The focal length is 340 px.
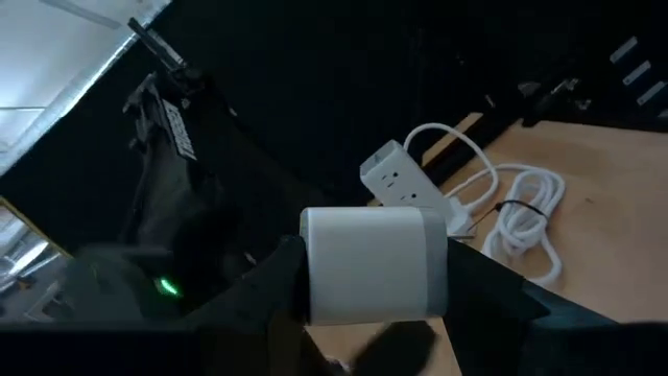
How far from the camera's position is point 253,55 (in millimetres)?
944

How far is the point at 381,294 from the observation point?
85 mm

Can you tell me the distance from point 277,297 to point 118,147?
1283mm

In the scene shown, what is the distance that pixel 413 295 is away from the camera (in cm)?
8.6

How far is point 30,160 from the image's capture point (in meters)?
1.141

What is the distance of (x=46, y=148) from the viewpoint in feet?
3.707

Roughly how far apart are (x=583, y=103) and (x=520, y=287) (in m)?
0.642

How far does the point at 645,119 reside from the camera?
0.362m

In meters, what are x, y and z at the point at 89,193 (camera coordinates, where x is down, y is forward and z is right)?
(0.008, 1.164, -0.860)

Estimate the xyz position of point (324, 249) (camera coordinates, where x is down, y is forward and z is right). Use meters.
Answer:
(0.015, 0.086, -0.003)

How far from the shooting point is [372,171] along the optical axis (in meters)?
0.409

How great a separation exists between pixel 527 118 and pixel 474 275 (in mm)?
561

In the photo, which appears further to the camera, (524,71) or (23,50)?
(23,50)

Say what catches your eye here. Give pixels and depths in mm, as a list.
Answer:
- white rounded-square charger block [373, 260]: 86 mm

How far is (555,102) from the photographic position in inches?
21.67

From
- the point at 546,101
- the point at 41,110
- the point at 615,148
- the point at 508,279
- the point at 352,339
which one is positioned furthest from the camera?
the point at 41,110

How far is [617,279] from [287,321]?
29.5 cm

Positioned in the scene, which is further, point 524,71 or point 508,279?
point 524,71
